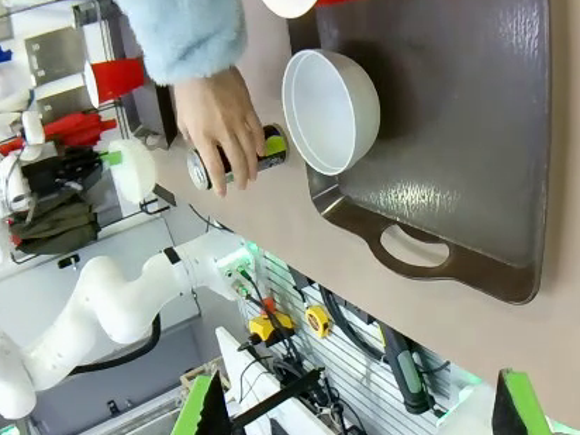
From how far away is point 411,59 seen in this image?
1.306 ft

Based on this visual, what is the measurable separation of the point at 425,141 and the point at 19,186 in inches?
24.54

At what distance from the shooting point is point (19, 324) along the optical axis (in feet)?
13.34

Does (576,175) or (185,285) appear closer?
(576,175)

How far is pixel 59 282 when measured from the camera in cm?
419.0

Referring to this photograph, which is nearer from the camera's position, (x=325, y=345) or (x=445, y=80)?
(x=445, y=80)

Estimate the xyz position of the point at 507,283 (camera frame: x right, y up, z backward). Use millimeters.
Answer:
(170, -51, -371)

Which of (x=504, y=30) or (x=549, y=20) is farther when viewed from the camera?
(x=504, y=30)

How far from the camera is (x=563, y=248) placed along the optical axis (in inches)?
13.12

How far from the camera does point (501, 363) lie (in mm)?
428

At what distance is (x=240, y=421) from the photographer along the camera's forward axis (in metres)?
0.87

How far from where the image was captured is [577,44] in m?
0.27

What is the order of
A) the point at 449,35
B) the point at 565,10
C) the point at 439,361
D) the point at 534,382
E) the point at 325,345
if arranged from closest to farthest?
the point at 565,10 < the point at 449,35 < the point at 534,382 < the point at 439,361 < the point at 325,345

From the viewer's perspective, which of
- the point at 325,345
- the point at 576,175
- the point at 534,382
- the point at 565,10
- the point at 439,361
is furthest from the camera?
the point at 325,345

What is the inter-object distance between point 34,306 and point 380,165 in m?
4.42

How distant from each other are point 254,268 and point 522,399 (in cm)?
111.8

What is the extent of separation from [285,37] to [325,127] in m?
0.15

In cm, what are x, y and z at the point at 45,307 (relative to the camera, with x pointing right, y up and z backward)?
(-220.5, -77.0, -416.2)

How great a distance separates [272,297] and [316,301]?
7.90 inches

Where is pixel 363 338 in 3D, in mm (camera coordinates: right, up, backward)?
(134, -223, -910)

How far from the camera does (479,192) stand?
384mm

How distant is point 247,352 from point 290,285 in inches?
10.95

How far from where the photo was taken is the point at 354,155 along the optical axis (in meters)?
0.42
